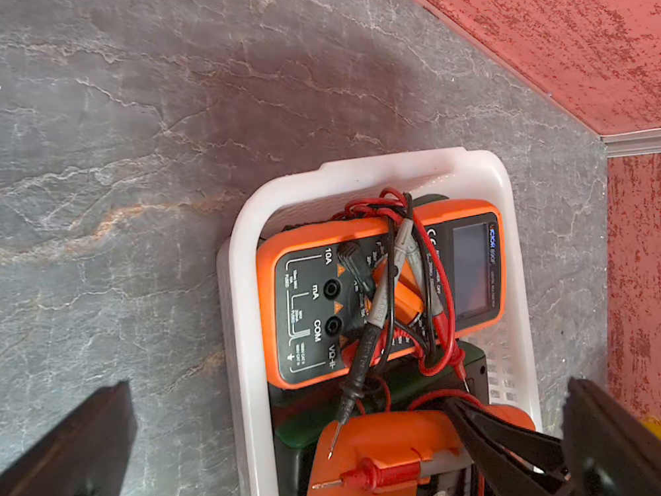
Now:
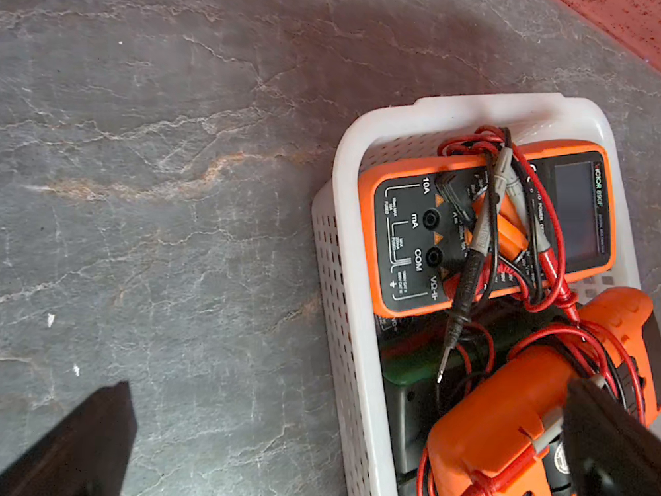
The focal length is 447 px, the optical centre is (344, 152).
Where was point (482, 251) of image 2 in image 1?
[379, 324]
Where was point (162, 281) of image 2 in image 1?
[43, 350]
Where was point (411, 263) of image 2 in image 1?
[310, 334]
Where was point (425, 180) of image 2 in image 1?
[327, 250]
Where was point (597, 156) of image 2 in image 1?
[492, 217]
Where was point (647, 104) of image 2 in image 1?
[548, 137]
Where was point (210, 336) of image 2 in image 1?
hidden
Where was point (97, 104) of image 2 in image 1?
out of view
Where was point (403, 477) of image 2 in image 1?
out of view
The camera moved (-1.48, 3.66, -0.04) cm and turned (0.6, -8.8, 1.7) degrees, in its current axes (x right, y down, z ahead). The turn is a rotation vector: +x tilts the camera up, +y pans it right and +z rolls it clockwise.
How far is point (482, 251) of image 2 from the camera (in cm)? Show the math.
Match in image 1: (379, 324)
Lens distortion: small, but non-square pixels can throw off triangulation
Estimated depth ≈ 22.4 cm
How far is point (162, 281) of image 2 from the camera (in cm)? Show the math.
Match in image 1: (43, 350)
Lens distortion: small, but non-square pixels can throw off triangulation
Estimated depth ≈ 26.5 cm
